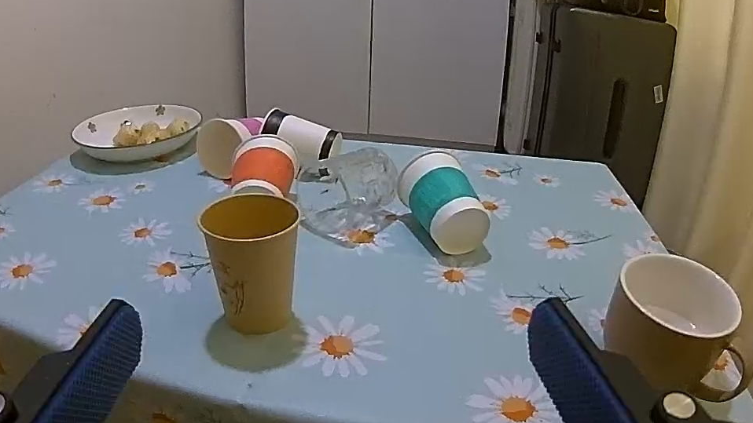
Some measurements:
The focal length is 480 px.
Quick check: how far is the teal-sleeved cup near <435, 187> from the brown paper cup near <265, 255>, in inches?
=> roughly 8.0 in
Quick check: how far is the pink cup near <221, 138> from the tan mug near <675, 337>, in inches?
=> roughly 20.2 in
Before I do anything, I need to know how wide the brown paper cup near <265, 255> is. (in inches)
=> roughly 2.2 in
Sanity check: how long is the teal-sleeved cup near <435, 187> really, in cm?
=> roughly 10.8 cm
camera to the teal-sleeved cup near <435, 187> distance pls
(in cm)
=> roughly 44.9 cm
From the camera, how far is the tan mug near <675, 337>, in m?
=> roughly 0.226 m
